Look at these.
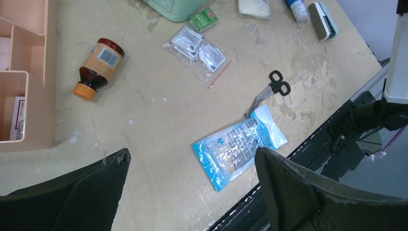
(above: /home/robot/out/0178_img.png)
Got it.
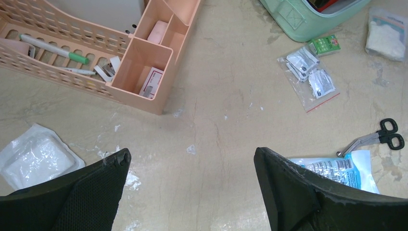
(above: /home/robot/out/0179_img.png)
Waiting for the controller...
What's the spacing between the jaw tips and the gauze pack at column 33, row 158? 31.1 cm
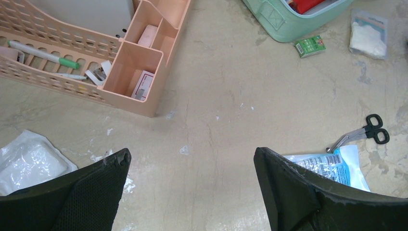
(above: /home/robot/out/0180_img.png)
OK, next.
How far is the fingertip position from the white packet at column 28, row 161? 32.1 cm
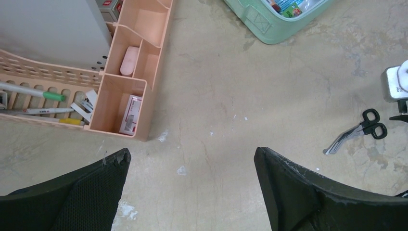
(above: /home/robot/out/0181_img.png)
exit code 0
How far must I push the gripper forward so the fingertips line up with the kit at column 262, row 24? 30.4 cm
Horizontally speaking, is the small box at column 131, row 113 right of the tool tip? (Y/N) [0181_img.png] N
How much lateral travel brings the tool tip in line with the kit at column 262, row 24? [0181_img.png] 11.1 cm to the right
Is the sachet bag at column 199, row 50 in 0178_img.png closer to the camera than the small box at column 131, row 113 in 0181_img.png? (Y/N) N
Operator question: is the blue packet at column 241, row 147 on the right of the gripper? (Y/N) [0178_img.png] Y
